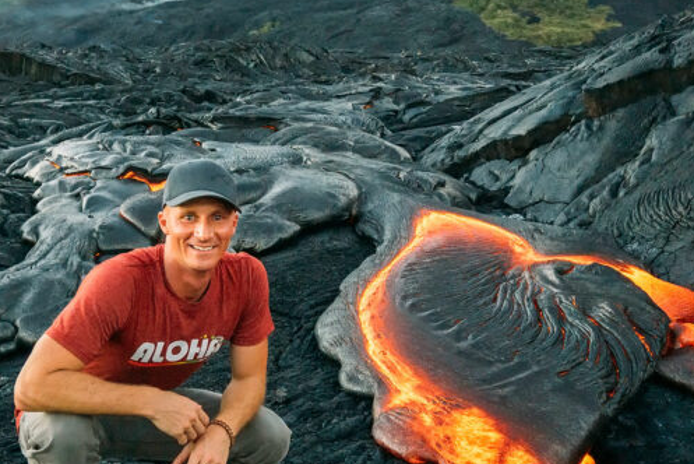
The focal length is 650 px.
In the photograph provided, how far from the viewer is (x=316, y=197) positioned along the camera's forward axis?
6440 millimetres

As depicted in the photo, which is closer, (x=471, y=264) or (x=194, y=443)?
(x=194, y=443)

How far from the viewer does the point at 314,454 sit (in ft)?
11.3

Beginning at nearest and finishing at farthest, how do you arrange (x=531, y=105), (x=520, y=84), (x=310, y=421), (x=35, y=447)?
(x=35, y=447) → (x=310, y=421) → (x=531, y=105) → (x=520, y=84)

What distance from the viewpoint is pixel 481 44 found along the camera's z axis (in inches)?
1055

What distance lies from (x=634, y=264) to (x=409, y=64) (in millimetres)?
14654

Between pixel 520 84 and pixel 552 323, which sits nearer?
pixel 552 323

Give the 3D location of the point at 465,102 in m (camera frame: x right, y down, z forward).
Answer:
(2.06, -2.22, 11.56)

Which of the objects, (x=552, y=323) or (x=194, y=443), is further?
(x=552, y=323)

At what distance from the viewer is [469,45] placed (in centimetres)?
2699

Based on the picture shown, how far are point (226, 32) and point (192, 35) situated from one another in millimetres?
1635

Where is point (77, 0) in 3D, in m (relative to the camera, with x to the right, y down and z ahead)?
(-14.17, -12.04, 35.06)

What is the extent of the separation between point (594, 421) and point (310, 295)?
2470mm

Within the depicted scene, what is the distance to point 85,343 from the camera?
2074 mm

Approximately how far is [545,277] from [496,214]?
6.86 feet

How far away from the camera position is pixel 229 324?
8.01ft

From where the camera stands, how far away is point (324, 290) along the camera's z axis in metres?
5.39

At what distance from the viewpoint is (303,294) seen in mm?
5345

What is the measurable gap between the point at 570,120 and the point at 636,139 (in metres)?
0.94

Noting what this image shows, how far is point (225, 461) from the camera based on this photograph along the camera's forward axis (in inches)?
87.5

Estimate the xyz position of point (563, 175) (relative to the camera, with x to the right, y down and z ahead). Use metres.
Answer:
(2.31, -0.59, 7.04)

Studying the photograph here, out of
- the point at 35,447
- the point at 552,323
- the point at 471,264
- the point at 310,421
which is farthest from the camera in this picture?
the point at 471,264

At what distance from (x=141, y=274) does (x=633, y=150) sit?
579 cm
